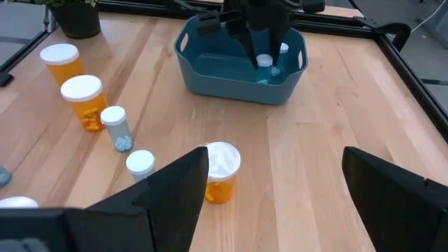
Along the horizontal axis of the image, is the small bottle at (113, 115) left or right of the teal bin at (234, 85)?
left
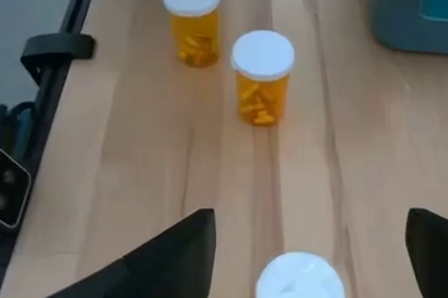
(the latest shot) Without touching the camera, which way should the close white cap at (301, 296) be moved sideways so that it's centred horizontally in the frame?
left
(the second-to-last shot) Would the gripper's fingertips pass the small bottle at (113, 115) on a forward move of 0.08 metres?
no
